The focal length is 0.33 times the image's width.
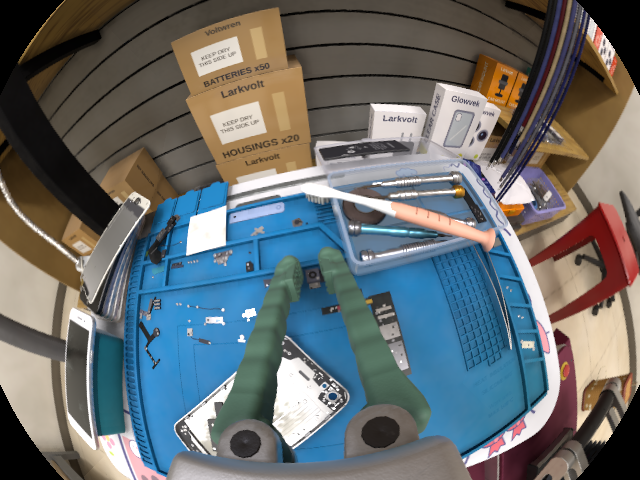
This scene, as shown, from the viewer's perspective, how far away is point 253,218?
8.51 inches

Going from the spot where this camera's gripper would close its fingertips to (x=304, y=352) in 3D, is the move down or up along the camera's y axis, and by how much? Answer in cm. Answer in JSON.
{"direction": "down", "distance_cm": 6.3}

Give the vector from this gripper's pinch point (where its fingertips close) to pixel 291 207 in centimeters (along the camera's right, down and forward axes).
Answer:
(-2.2, -5.6, 4.8)

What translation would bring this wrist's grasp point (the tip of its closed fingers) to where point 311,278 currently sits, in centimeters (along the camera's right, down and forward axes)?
(0.1, 1.0, 0.3)

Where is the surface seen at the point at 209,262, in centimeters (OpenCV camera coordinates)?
(-11.2, 2.3, 19.4)

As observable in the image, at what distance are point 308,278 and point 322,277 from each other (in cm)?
1.2

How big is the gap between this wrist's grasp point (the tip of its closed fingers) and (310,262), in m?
0.01

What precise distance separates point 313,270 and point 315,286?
14 millimetres

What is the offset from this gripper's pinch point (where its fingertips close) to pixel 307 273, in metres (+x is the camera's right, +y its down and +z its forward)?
(-0.003, 0.007, 0.006)

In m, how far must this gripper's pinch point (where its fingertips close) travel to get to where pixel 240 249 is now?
0.08

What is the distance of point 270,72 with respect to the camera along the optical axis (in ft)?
0.99

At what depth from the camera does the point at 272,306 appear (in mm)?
109

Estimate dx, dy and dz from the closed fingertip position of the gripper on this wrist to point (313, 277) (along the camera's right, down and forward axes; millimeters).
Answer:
(2, 10, 3)

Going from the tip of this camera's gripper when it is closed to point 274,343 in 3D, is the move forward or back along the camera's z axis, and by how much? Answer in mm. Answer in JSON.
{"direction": "back", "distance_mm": 89}

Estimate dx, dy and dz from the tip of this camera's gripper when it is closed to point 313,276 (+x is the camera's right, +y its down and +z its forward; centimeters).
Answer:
(0.2, 0.9, 0.3)

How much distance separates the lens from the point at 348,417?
0.394ft

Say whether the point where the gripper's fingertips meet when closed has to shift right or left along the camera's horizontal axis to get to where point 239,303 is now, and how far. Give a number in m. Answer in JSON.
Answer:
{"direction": "left", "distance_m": 0.064}

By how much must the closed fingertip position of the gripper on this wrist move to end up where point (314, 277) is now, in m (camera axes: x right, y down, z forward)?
(0.003, 0.010, 0.003)

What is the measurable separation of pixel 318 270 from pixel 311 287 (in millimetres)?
16

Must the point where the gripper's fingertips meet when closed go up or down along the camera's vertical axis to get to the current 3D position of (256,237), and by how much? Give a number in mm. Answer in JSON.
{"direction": "up", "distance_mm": 24}
